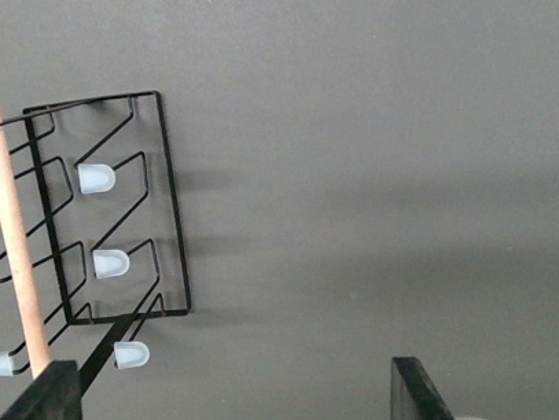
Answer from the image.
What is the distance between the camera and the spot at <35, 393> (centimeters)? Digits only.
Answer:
13.2
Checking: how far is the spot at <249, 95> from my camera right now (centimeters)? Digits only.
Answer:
49.0
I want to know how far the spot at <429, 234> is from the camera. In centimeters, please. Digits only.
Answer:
51.6
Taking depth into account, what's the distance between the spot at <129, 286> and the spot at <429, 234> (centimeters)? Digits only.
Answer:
30.3
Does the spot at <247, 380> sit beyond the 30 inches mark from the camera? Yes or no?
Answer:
No
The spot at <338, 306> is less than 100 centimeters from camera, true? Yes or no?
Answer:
Yes
